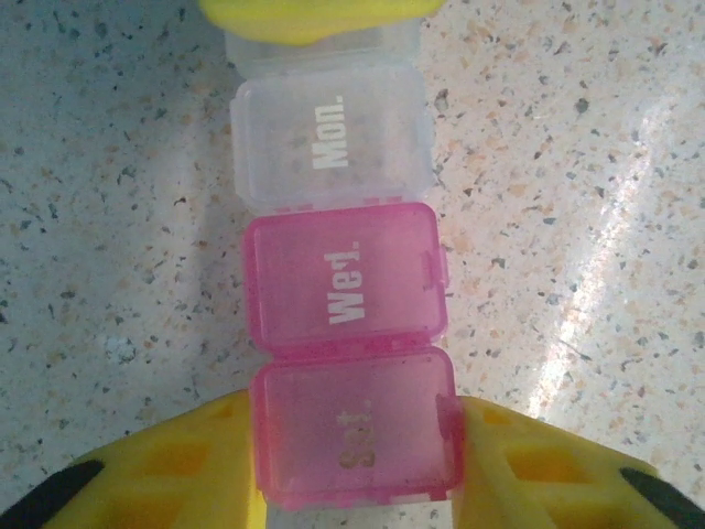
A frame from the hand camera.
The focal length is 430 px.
The speckled beige table at 573,165 is less than 0.07 metres from camera, true? -> No.
i need the depth for the point at 266,248 -> 0.087 metres, roughly.
Looking at this photo, what's the depth of the point at 399,293? -> Roughly 0.085 metres from the viewpoint.
